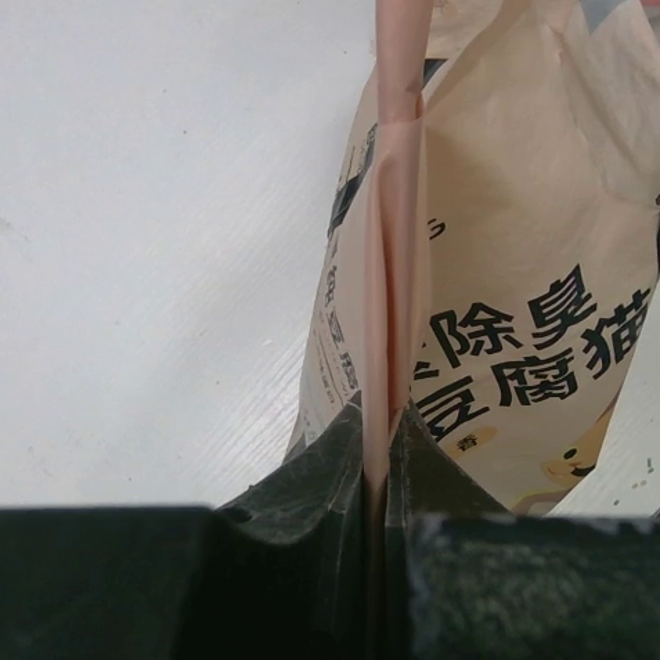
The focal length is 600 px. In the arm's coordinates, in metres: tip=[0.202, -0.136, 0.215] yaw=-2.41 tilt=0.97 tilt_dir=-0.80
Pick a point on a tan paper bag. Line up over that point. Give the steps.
Tan paper bag: pixel (500, 241)
Spot straight below the gripper: (424, 389)
Offset right in the image ≈ 0.028 m
Offset up in the image ≈ 0.040 m
Image right, in the arm's axes = (cos(yaw), sin(yaw)) = (cos(-2.41), sin(-2.41)) = (-0.744, -0.668)
Image up, in the arm's axes = (-sin(yaw), cos(yaw)) = (0.668, -0.744)
Move = offset right × image right + offset up × image up = 0.028 × (-0.744, -0.668) + 0.040 × (0.668, -0.744) = (0.006, -0.048) m
New position = tip + move = (0.202, -0.136) + (0.006, -0.048) = (0.208, -0.184) m
Length of the move = √(0.006² + (-0.048)²) = 0.048 m
Lined up to begin with (within 0.02 m)? 0.048 ≥ 0.02, so no
